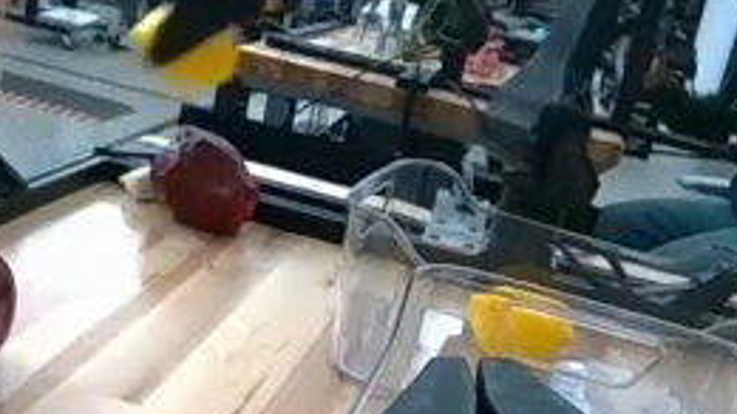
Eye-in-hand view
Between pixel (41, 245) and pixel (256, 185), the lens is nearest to pixel (41, 245).
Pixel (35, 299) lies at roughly five hundred fifty-three millimetres from the camera.
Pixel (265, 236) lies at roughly seven hundred fifty-four millimetres from the camera.
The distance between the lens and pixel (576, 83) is seven hundred nineteen millimetres.
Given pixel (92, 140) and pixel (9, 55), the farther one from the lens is pixel (9, 55).
